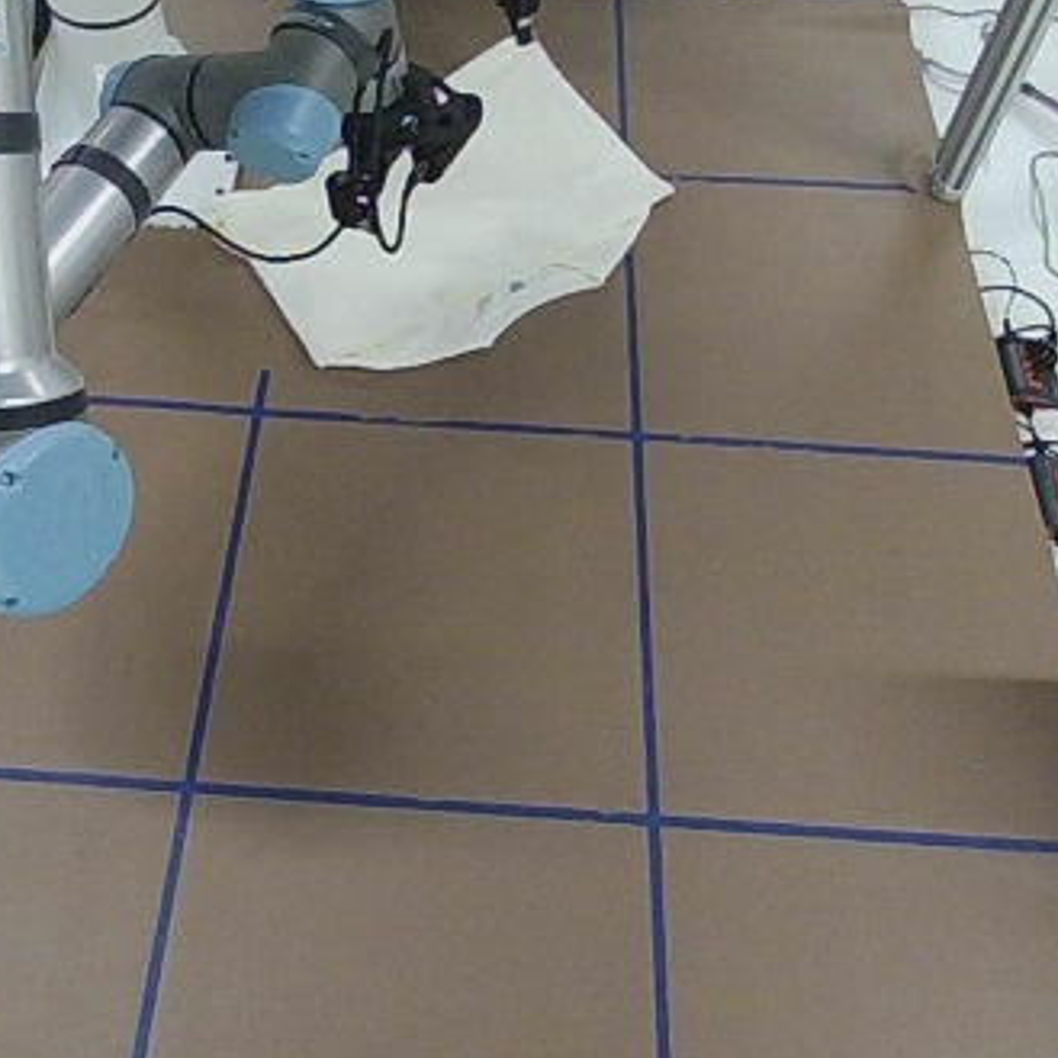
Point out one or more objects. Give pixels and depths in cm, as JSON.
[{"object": "black orange connector module", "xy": [1030, 358], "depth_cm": 137.7}]
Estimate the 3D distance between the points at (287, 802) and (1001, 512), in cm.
75.2
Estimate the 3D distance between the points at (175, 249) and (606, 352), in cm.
51.4
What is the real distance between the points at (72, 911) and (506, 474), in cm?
56.6
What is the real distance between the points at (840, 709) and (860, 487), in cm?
24.7
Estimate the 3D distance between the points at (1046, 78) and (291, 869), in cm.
155.5
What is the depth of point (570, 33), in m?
1.633
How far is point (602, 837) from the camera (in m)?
0.997
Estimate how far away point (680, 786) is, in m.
1.023
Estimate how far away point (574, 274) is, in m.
1.362
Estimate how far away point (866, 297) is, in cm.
134.9
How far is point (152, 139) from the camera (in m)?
0.915
